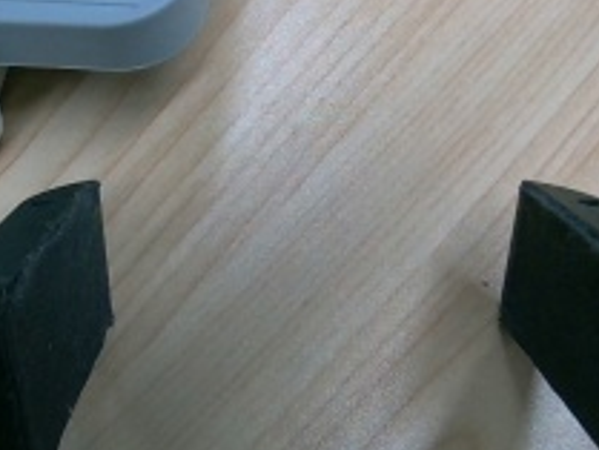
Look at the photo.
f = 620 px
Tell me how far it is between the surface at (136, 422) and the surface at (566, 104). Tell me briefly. Approximately 101 millimeters.
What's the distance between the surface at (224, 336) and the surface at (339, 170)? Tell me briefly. I'd say 38 millimeters.
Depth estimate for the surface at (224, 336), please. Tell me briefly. Its depth is about 101 millimeters.
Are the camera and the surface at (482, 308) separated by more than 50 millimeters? yes
